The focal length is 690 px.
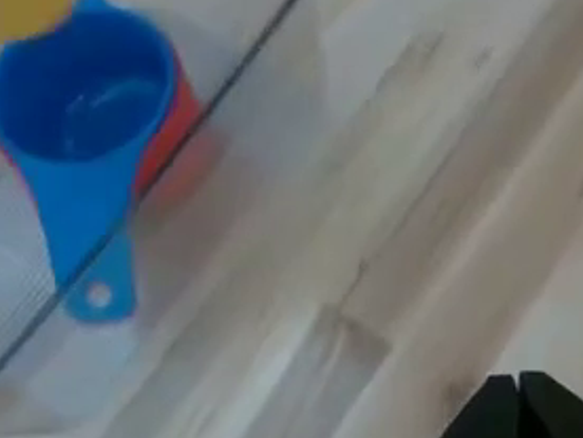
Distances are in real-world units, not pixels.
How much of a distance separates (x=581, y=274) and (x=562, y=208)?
0.116 ft

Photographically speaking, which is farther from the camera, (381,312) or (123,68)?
(123,68)

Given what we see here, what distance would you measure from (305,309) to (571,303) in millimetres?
129

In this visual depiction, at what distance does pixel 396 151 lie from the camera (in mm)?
357

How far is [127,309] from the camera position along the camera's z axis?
0.351 metres

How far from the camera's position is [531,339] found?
0.305 metres

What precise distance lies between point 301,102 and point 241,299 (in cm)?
11.0

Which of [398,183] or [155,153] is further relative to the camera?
[398,183]

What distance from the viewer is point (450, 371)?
30.8 cm

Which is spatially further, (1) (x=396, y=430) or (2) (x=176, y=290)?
(2) (x=176, y=290)

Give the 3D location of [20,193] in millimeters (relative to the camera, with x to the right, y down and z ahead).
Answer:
(-133, -11, 388)

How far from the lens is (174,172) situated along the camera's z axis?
0.377 m

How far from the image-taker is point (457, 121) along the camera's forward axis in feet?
1.169

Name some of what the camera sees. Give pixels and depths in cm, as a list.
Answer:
- blue cup (77, 98): 38.2 cm

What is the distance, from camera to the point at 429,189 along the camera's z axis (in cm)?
34.5

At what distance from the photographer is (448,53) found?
37.2cm

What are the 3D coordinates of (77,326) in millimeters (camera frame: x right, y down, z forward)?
(-100, 53, 354)

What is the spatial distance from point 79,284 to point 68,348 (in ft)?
0.105
